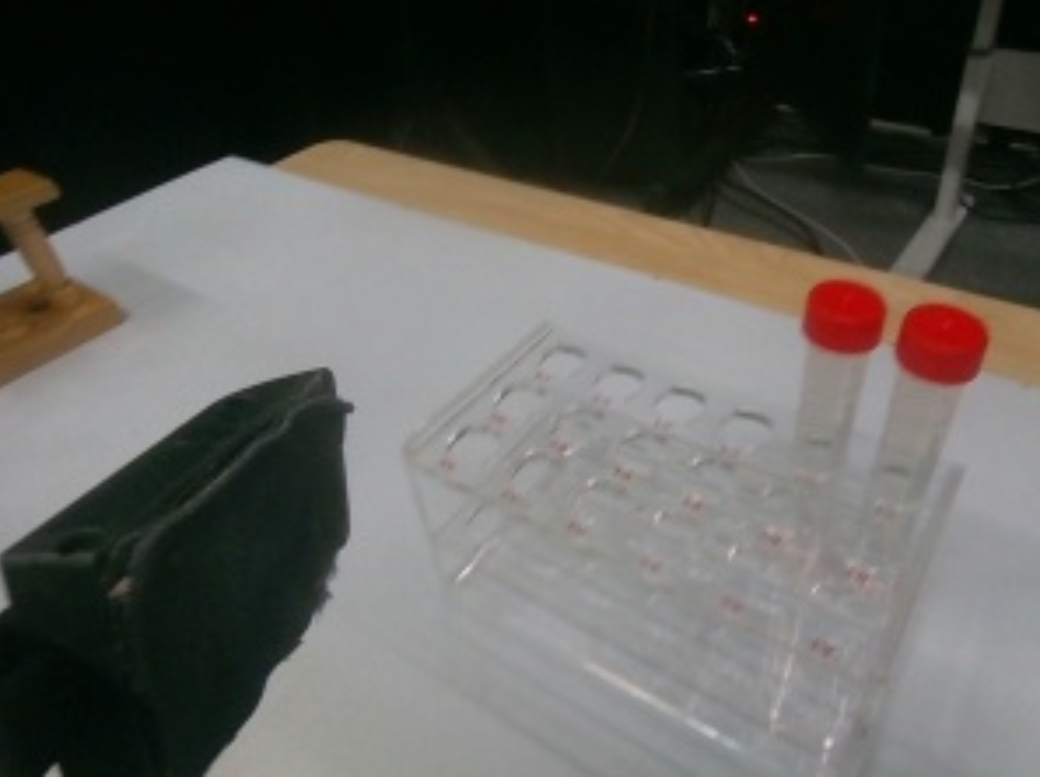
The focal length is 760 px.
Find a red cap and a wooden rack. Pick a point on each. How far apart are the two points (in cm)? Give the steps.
Red cap: at (845, 306), depth: about 19.5 cm
Wooden rack: at (15, 330), depth: about 40.3 cm
Difference in the image plane: about 38.5 cm
Depth difference = 40.3 - 19.5 = 20.8 cm
Straight-line distance = sqrt(difference in the image plane^2 + depth difference^2) = sqrt(38.5^2 + 20.8^2) = 43.8 cm
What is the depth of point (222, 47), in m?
1.276
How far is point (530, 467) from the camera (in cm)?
23.4
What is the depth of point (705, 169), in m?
1.874
